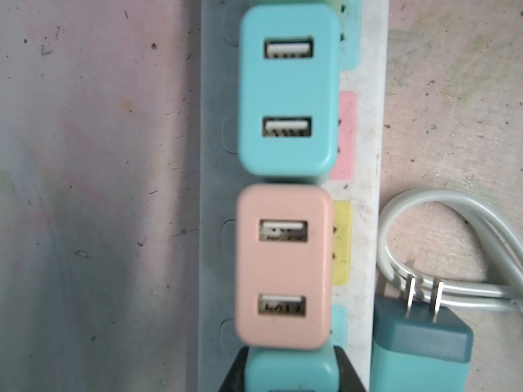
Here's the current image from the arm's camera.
Tearing strips off a print of this image starting at its top, which of the blue adapter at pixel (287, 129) or the teal plug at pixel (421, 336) is torn away first?
the blue adapter
Scanning the photo from top to bottom, do you reach the blue adapter after the teal plug?
no
From the camera's view, a person staring at the teal plug hears 'look at the blue adapter'. Which way do they turn, right or left?
left
In the camera's image, would moving the teal plug straight to the right head it toward the blue adapter?
no
